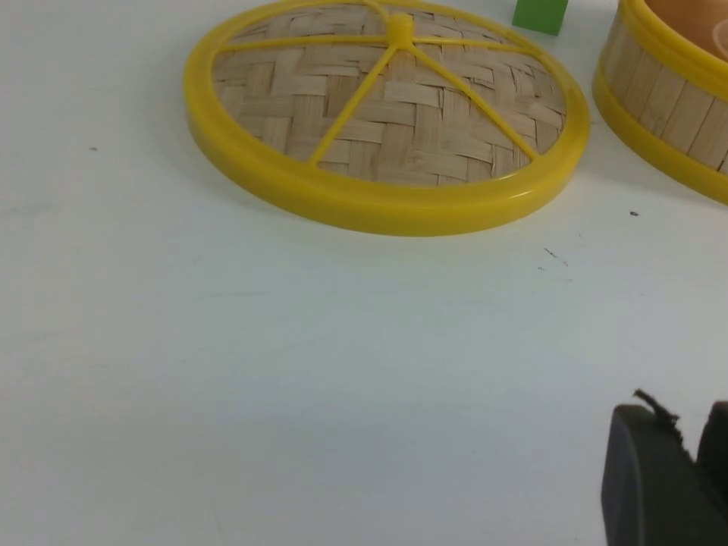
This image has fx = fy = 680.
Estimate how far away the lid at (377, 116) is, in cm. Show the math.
Real size ≈ 19.9 cm
Opposite edges: (212, 113), (587, 120)
Size in pixels = √((587 - 212)² + (120 - 113)²) = 375 px
Depth = focal length × real size / size in pixels = 680 × 19.9 / 375 = 36.1 cm
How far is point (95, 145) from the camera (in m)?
0.33
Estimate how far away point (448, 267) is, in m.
0.30
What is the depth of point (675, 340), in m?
0.29
